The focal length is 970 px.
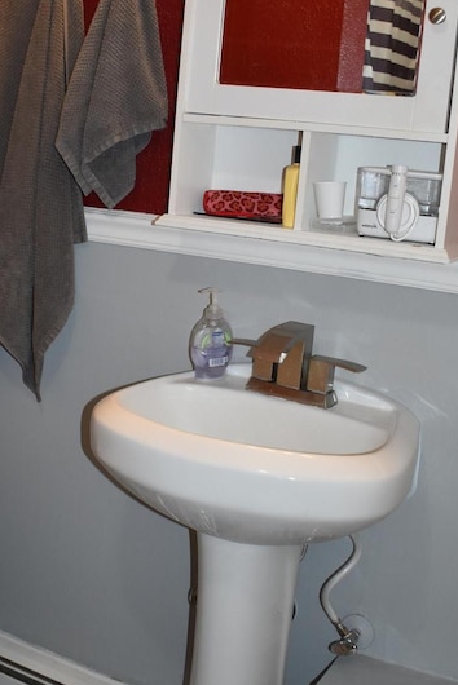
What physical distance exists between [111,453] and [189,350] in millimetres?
541

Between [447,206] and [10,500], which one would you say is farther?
[10,500]

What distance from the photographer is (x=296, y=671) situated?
2.09 m

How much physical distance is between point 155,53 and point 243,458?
0.94 meters

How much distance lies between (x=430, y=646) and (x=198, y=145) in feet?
3.51

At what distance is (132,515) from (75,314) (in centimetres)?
47

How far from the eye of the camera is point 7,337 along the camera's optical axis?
2.12 m

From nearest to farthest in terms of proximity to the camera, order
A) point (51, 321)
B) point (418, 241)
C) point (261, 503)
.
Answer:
point (261, 503)
point (418, 241)
point (51, 321)

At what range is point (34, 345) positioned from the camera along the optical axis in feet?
6.97

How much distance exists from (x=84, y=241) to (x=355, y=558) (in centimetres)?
87

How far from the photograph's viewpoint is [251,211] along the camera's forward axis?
6.17 ft

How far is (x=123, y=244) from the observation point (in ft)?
6.96

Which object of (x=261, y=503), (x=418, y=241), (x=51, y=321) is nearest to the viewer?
(x=261, y=503)

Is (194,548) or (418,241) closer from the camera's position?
(418,241)

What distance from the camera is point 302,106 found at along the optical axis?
1.74m

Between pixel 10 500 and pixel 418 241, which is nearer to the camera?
pixel 418 241

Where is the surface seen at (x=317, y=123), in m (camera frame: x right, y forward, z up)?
(0.16, 1.73, 0.39)

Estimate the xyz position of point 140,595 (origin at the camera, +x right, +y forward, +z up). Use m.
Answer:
(-0.20, 2.24, -0.57)

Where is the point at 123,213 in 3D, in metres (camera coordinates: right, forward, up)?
(-0.23, 2.11, 0.28)

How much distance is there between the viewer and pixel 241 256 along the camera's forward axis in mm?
1977

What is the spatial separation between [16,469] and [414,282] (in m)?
1.08

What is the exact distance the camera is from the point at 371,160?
1892 millimetres

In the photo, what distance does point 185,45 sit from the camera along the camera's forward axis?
182 centimetres
